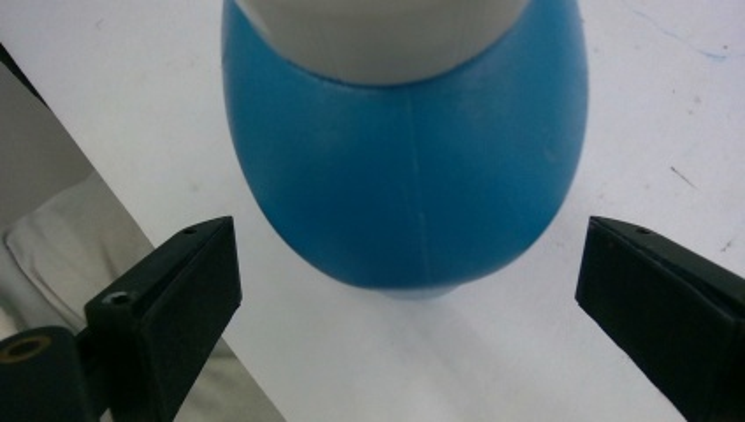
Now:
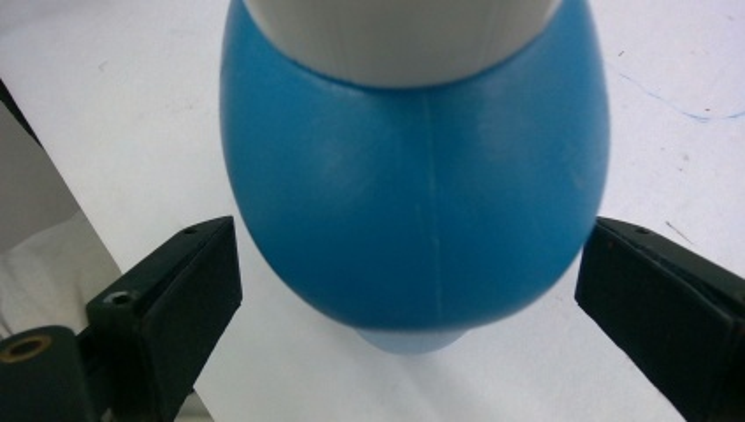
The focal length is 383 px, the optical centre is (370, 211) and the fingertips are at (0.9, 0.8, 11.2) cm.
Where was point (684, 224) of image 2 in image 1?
[689, 168]
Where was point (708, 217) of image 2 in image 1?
[715, 160]
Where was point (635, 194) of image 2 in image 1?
[640, 139]
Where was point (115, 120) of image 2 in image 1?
[118, 80]
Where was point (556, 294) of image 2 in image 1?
[556, 241]
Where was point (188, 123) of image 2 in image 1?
[192, 82]
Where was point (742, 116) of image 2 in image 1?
out of view
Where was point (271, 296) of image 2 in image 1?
[285, 250]
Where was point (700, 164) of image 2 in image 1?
[711, 106]
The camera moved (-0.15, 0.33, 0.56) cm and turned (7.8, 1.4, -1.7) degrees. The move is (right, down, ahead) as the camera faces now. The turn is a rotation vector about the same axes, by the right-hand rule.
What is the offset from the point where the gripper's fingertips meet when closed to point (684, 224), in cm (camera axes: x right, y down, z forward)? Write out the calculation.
In image 1: (689, 168)
Lens distortion: small
Without the rotation = (689, 168) rotated by (-7.8, -1.4, 1.7) degrees = (673, 230)
Parallax in x = 673 - 684 = -11 px
Pixels from centre = 673 - 370 = 303 px
Depth = (focal length · move right - pixels from centre · move ahead) / parallax = (383 · (-0.15) - 303 · 0.56) / (-11) = (-57.45 - 169.68) / (-11) = -227.13 / (-11) = 20.6 cm
Right of the camera ≈ 17.1 cm
Down from the camera ≈ 0.7 cm
From the fingertips = (right, down, depth) - fingertips = (17.1, 0.7, 20.6) - (0.9, 0.8, 11.2) = (16.2, -0.1, 9.4) cm
Would the fingertips close on that exact spot? no
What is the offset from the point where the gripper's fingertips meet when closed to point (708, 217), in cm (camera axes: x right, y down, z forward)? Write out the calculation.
In image 1: (715, 160)
Lens distortion: small, but the parallax is too slight for a reliable depth
Estimated depth ≈ 19.8 cm
Right of the camera ≈ 17.7 cm
Down from the camera ≈ 0.3 cm
From the fingertips = (right, down, depth) - fingertips = (17.7, 0.3, 19.8) - (0.9, 0.8, 11.2) = (16.8, -0.5, 8.6) cm
Would the fingertips close on that exact spot? no
